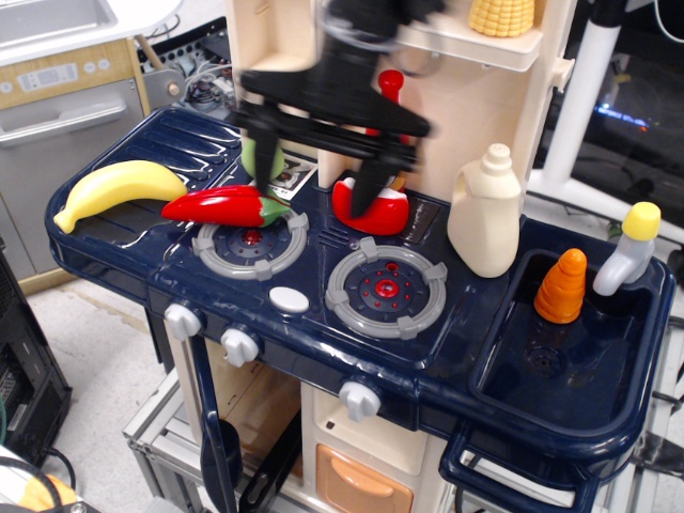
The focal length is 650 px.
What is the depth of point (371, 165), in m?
0.339
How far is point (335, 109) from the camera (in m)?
0.318
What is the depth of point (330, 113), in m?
0.320
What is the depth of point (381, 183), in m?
0.347
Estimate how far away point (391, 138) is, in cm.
33.6
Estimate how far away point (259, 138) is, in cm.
33.1
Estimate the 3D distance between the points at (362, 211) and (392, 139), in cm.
4.8
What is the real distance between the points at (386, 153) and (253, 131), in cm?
6.8
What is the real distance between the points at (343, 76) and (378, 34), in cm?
2.6
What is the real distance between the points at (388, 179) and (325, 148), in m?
0.037
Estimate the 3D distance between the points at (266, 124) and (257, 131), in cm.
0.6
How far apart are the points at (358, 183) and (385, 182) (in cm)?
3.1
